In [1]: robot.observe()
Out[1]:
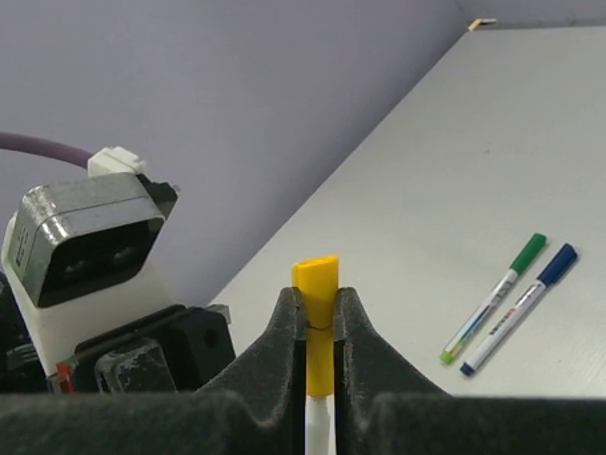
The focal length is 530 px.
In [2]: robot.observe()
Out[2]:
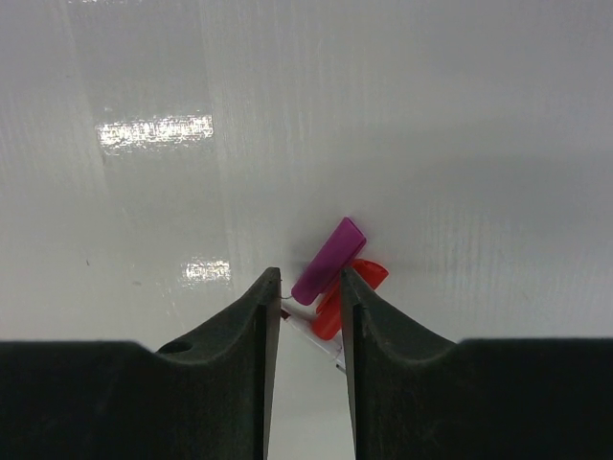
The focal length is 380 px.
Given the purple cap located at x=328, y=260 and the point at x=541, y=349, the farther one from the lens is the purple cap located at x=328, y=260.
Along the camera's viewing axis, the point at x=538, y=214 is 152 millimetres out.
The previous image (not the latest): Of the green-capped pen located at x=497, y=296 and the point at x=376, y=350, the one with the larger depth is the green-capped pen located at x=497, y=296.
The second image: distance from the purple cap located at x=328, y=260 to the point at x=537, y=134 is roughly 94 millimetres
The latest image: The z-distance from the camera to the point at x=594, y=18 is 128 millimetres.
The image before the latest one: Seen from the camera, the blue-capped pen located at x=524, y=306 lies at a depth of 419 millimetres.
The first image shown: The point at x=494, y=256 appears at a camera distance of 484 millimetres.
